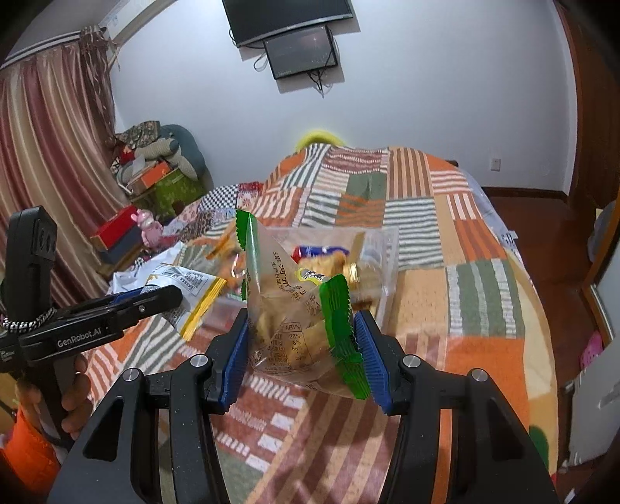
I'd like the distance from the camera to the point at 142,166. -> Approximately 136.0 cm
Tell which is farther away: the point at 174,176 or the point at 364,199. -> The point at 174,176
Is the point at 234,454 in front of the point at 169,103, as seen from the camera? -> Yep
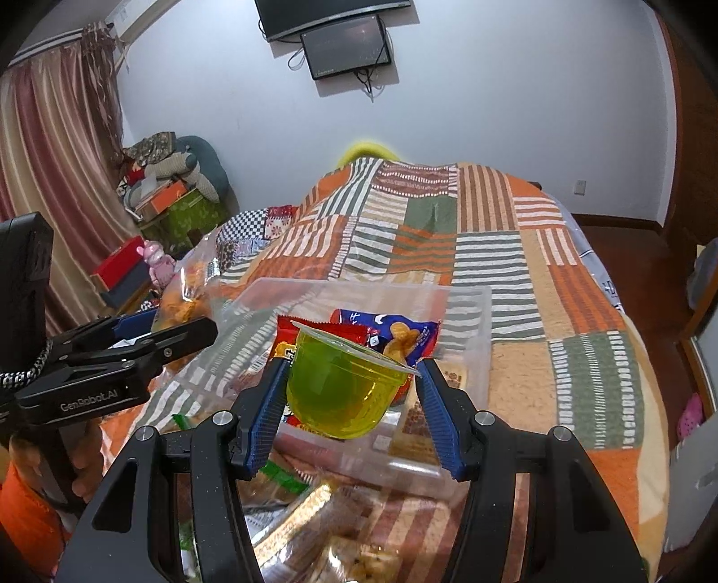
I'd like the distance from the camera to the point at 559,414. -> Approximately 15.6 cm
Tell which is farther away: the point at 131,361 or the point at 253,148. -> The point at 253,148
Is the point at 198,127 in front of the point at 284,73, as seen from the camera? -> Nope
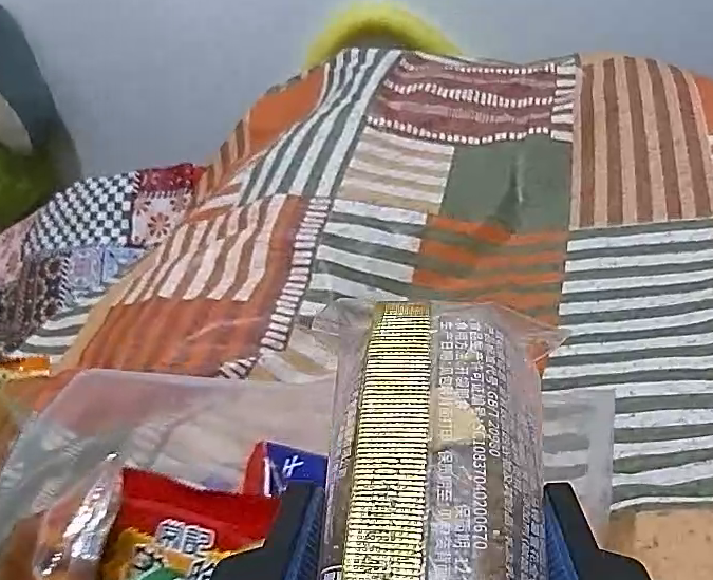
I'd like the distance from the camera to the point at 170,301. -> Approximately 51.1 cm
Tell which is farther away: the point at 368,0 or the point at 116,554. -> The point at 368,0
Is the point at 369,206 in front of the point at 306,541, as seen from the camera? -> Nope
